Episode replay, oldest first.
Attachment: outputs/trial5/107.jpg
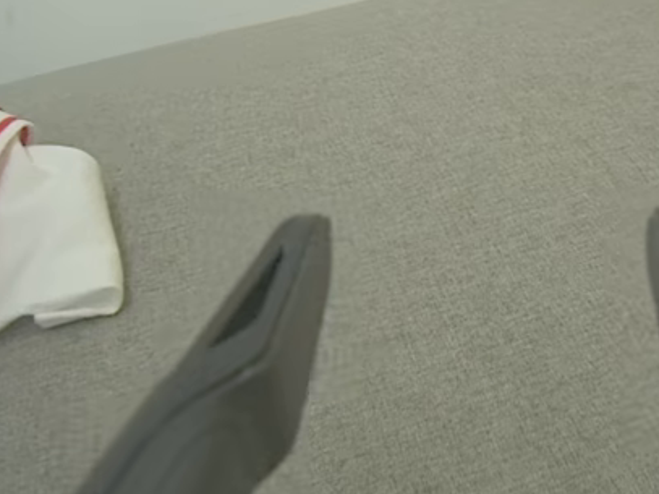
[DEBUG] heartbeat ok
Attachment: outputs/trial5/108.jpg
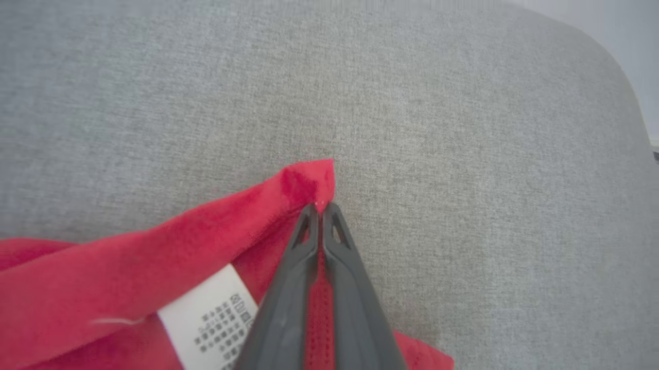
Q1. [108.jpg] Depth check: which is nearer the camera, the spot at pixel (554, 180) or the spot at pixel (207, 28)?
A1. the spot at pixel (207, 28)

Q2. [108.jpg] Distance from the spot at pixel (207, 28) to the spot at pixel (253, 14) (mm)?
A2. 29 mm

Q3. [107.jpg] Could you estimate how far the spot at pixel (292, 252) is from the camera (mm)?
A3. 105 mm

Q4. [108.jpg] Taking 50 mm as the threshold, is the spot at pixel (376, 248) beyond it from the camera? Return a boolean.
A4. true

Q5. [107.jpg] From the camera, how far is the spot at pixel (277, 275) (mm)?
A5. 102 mm

